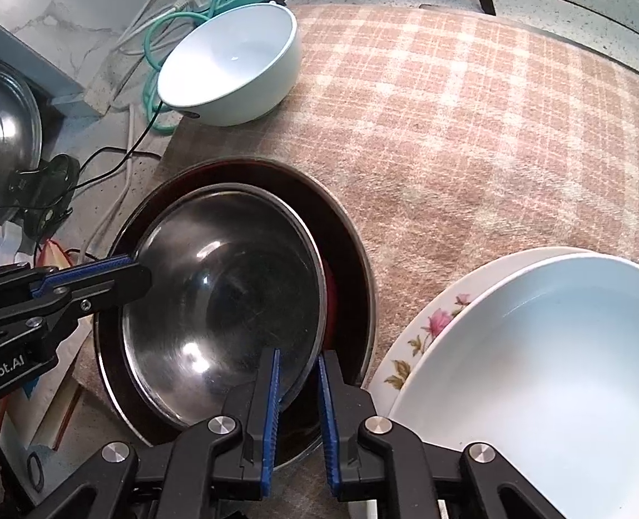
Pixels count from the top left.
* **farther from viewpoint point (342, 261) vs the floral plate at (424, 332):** floral plate at (424, 332)
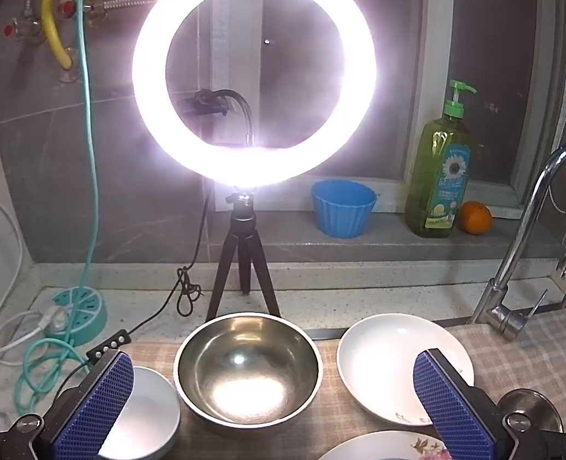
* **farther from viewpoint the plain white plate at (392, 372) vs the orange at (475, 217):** orange
